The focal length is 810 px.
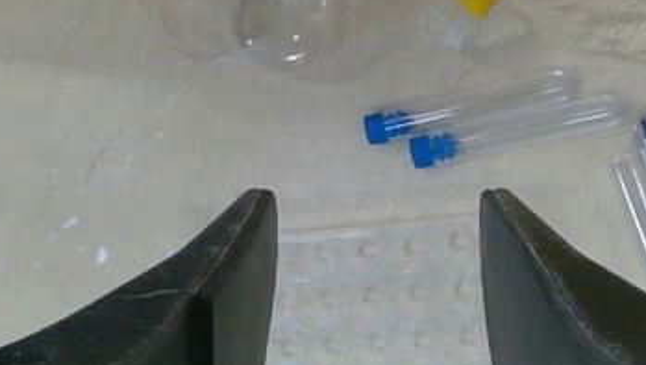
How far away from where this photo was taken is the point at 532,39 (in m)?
0.32

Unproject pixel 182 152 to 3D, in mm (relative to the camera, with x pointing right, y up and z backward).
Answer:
(-62, 14, -363)

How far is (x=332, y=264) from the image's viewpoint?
343 millimetres

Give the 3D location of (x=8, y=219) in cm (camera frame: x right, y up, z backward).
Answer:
(-14.6, -1.7, -38.9)

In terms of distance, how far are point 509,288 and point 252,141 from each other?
0.25 meters

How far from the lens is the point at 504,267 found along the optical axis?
117 millimetres

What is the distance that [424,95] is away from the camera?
331 mm

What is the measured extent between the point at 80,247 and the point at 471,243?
0.18m

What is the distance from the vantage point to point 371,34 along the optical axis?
1.106 feet

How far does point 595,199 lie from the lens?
1.020ft

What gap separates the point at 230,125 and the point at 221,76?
2.2 centimetres

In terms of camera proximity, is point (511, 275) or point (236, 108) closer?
point (511, 275)

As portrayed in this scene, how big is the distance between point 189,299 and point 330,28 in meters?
0.26

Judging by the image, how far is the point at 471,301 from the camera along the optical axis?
0.33m

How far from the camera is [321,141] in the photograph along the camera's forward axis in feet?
1.13

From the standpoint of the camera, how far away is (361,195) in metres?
0.34

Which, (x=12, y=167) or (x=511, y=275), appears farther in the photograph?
(x=12, y=167)

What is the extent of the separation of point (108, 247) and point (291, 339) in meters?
0.10

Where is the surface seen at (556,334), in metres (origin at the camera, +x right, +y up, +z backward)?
(0.024, -0.016, -0.083)

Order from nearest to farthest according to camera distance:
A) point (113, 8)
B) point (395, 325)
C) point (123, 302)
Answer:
1. point (123, 302)
2. point (395, 325)
3. point (113, 8)

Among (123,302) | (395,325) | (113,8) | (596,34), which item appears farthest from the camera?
(113,8)

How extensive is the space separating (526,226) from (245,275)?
0.135ft

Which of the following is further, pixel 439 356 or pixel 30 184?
pixel 30 184
